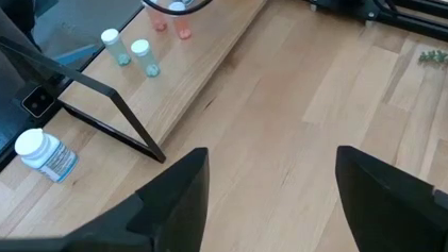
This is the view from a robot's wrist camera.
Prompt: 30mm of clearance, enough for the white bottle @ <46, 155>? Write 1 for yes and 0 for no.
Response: 0

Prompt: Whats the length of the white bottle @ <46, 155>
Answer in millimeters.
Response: 86mm

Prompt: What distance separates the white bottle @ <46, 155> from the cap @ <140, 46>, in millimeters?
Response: 200mm

